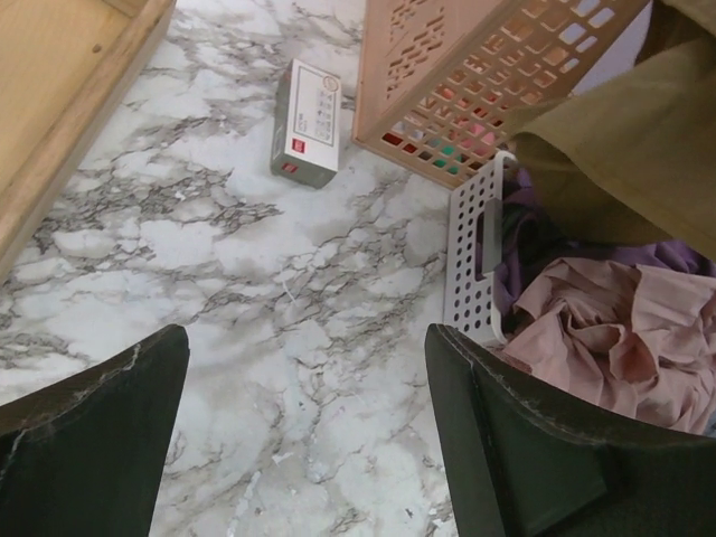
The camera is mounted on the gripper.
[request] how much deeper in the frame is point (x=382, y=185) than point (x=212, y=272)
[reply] 13.7 cm
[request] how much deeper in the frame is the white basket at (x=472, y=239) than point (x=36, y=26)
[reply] 13.6 cm
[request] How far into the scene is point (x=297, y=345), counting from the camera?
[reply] 40.6 cm
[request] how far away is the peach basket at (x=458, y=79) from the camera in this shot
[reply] 43.7 cm
